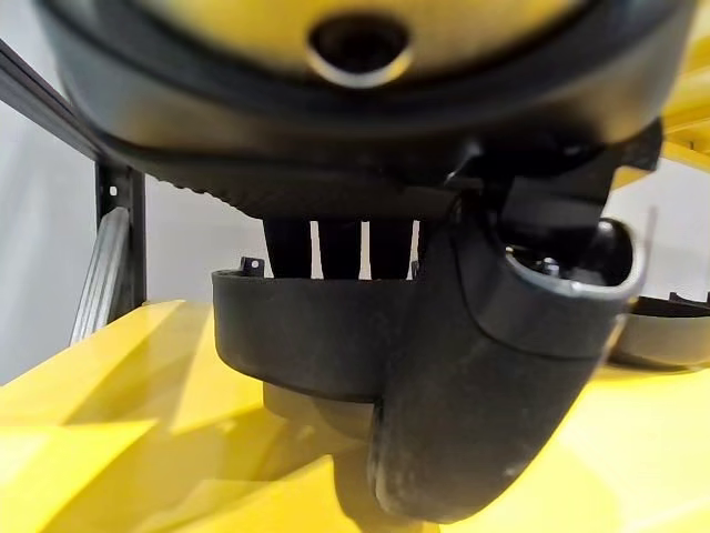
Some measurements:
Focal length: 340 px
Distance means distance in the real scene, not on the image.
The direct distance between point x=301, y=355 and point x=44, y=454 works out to 11 centimeters.
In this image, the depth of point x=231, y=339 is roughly 10 centimeters.
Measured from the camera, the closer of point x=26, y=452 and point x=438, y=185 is point x=438, y=185.
